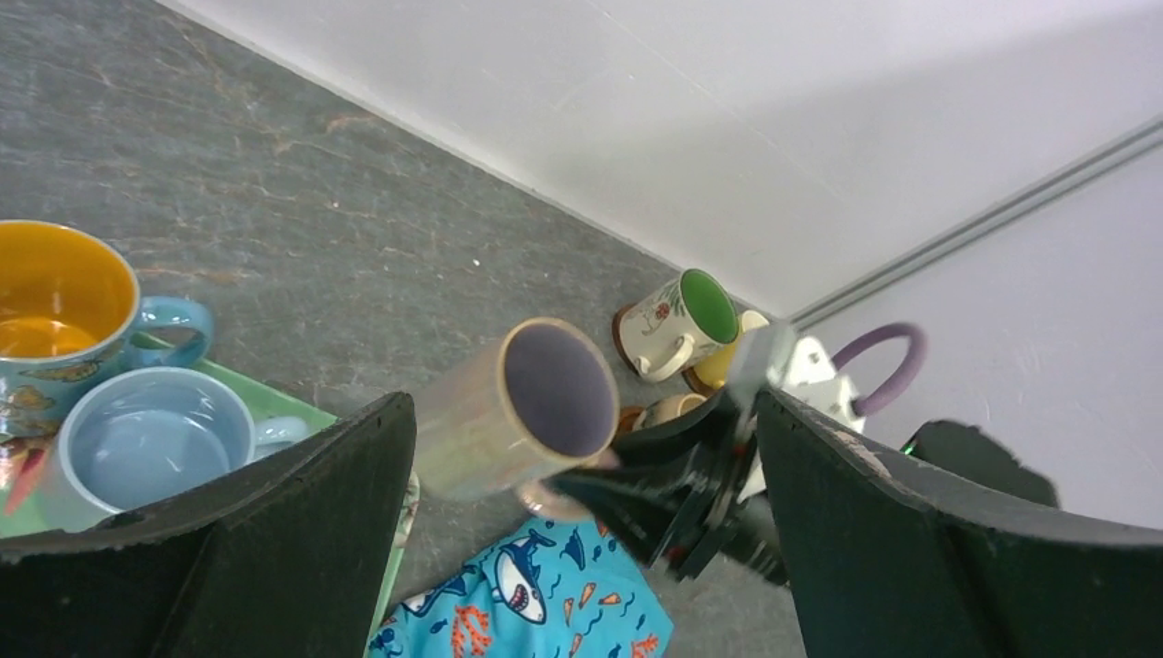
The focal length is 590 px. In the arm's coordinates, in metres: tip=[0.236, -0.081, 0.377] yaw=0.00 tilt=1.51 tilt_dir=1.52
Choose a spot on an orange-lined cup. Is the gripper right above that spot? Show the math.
Orange-lined cup: at (55, 302)
Going straight down, the gripper lands at: (244, 617)
Gap right in the image ≈ -0.165 m
Gap up in the image ≈ 0.151 m
Image right, in the arm's axes = (cos(yaw), sin(yaw)) = (cos(0.00), sin(0.00)) = (1.000, 0.000)
Image up, in the arm's axes = (-sin(yaw), cos(yaw)) = (0.000, 1.000)
Move = gap right × image right + gap up × image up = -0.165 × (1.000, 0.000) + 0.151 × (0.000, 1.000) = (-0.165, 0.151) m
Goal = tip + move = (0.236, -0.081) + (-0.165, 0.151) = (0.071, 0.070) m
Distance to move = √((-0.165)² + 0.151²) = 0.224 m
Lined up (within 0.02 m)? 0.224 ≥ 0.02, so no
